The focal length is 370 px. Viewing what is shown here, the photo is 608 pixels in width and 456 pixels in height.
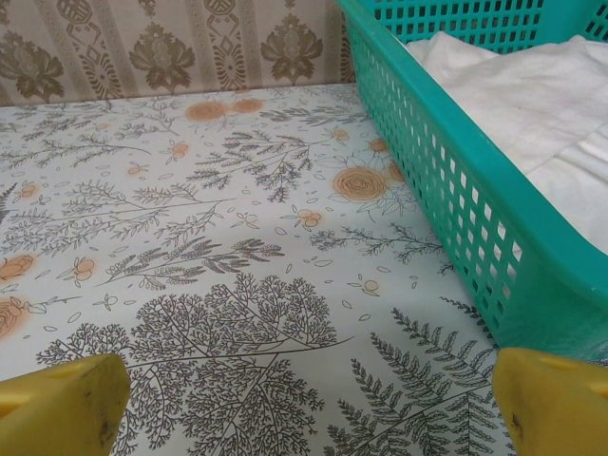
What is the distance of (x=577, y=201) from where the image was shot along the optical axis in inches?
8.05

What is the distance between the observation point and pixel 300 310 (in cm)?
20.3

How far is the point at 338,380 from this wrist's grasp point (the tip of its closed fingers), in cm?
9.1

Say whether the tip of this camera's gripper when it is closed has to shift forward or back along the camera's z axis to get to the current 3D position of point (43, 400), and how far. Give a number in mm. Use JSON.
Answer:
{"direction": "back", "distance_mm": 25}

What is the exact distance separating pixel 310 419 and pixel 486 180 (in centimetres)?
12.3

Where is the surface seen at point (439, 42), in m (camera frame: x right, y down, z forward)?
(0.103, -0.144, 0.286)

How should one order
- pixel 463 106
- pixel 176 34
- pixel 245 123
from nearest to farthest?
1. pixel 463 106
2. pixel 245 123
3. pixel 176 34

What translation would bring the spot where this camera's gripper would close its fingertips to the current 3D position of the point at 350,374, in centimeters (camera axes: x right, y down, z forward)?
(2.0, 3.5, 8.4)

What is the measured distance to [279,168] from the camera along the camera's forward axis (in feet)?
0.965

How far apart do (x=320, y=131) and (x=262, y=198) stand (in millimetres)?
99

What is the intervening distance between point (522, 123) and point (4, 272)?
1.078ft

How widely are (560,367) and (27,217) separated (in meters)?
0.314

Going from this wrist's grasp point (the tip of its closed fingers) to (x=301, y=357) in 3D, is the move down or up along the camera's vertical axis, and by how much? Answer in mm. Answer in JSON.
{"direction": "down", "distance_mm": 29}

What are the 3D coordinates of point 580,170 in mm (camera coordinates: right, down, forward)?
(156, -33, 209)

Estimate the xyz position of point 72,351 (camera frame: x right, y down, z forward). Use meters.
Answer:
(-0.120, 0.063, 0.188)

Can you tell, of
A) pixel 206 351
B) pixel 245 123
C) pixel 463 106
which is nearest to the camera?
pixel 206 351

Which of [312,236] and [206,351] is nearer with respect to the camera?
[206,351]

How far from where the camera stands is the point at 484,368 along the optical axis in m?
0.178

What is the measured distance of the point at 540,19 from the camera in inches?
13.71

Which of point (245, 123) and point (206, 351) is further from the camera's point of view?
point (245, 123)

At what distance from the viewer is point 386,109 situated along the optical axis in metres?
0.266

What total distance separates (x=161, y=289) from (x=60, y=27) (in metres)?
0.327

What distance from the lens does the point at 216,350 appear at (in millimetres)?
188

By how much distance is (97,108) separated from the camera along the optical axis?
37.2 cm

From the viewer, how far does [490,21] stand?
0.341 m

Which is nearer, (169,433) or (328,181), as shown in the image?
(169,433)

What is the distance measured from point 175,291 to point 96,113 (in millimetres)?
252
